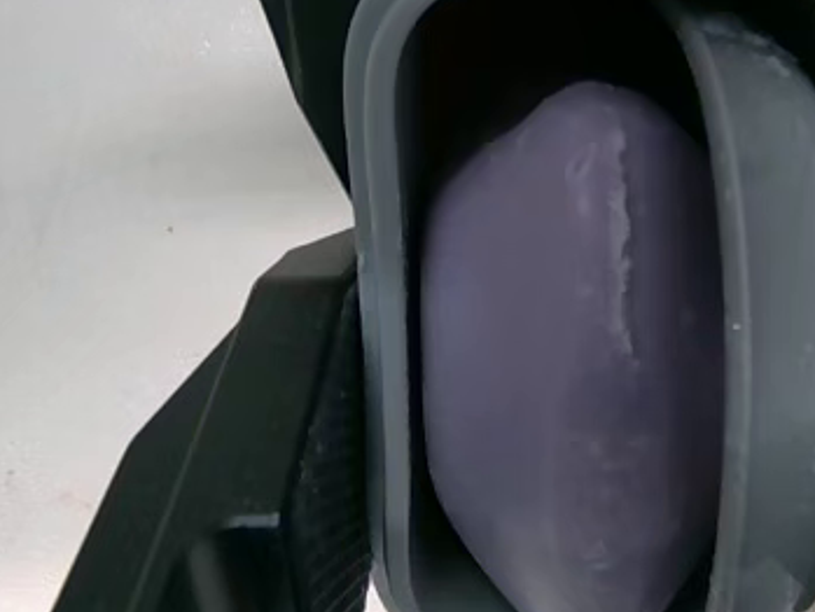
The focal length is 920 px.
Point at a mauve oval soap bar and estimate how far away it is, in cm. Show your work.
Position in the image: (570, 248)
Edges: (423, 366), (722, 366)
Apparent size = 722 − 423 = 299 px
True size ≈ 2.1 cm
Depth = focal length × true size / apparent size = 920 × 2.1 / 299 = 6.5 cm
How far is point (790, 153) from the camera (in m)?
0.061
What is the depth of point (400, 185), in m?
0.067
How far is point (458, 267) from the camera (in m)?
0.064
